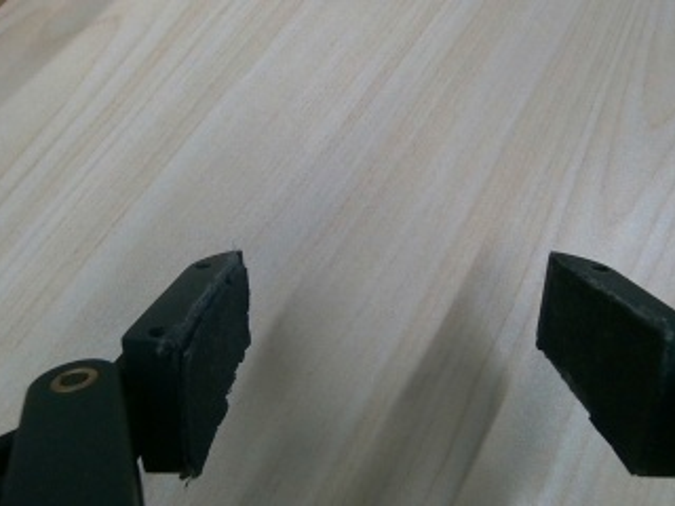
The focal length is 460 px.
[request] What's the z-distance of point column 511, row 397 from the camera?
[reply] 11 centimeters
[request] Tell me how far into the scene point column 444, row 190 sits, measured from the camera.
[reply] 13 centimeters
[request] how about point column 336, row 298, is it farther than 7.1 centimeters from the camera
[reply] yep
[request] Estimate the true distance between point column 321, row 452 and point column 336, row 298.
[reply] 4 centimeters
[request] Depth to point column 298, row 416, please.
[reply] 11 centimeters
[request] What's the distance to point column 321, row 452 from the camera position?
[reply] 11 centimeters
